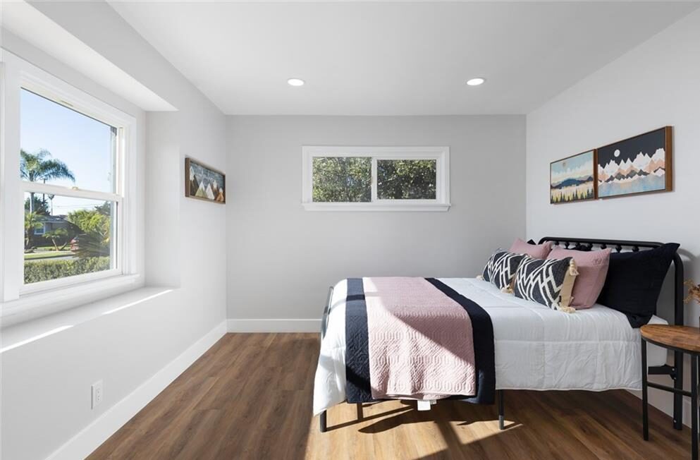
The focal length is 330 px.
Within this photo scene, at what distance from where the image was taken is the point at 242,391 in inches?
97.1

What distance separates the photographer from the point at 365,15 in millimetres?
2002

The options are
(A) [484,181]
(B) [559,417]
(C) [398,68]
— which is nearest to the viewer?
(B) [559,417]

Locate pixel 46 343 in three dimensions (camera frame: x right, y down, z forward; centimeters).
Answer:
(-143, 53, 154)

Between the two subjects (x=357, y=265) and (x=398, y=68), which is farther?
(x=357, y=265)

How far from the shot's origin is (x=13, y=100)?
1639 millimetres

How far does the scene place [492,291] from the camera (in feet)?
8.74

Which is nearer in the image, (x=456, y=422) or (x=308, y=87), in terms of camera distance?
(x=456, y=422)

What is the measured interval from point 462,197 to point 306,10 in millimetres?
2592

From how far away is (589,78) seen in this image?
2818mm

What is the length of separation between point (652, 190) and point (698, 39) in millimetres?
906

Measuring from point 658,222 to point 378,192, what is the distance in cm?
246

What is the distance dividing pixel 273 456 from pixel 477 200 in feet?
10.5

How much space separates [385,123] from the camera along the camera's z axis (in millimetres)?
3799

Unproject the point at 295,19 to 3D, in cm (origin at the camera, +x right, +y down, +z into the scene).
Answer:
(-34, -131, 204)

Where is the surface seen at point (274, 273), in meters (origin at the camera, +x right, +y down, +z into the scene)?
(-0.88, 0.50, 3.82)

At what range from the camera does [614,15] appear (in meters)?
2.01

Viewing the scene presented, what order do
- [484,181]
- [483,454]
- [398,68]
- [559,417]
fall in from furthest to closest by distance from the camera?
[484,181] > [398,68] > [559,417] > [483,454]

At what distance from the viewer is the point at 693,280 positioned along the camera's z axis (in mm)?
2012

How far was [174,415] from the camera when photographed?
7.08ft

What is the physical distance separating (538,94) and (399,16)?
6.47 feet

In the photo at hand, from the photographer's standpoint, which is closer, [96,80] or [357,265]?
[96,80]

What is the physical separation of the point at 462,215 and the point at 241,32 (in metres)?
2.84
